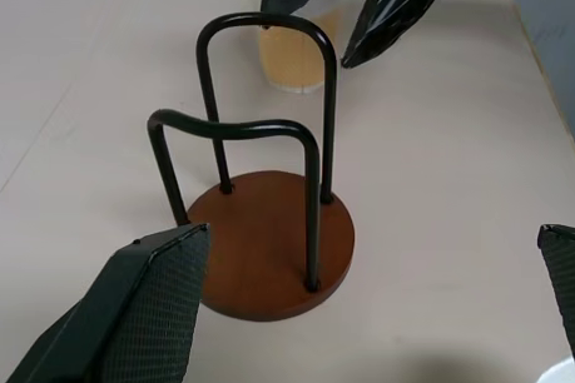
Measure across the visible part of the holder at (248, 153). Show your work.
Actual size ≈ 15.6 cm
Edge pixels: (234, 13), (265, 321)
Size in the image = √((265 - 234)² + (321 - 13)²) = 310 px
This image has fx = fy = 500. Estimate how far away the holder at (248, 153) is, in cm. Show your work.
Distance from the camera = focal length · actual size / size in the image = 500 · 15.6 / 310 = 25.2 cm
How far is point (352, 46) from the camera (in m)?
0.204
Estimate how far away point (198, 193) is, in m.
0.323
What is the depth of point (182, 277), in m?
0.088
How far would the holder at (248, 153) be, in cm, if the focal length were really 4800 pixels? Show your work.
Distance from the camera = focal length · actual size / size in the image = 4800 · 15.6 / 310 = 241.5 cm
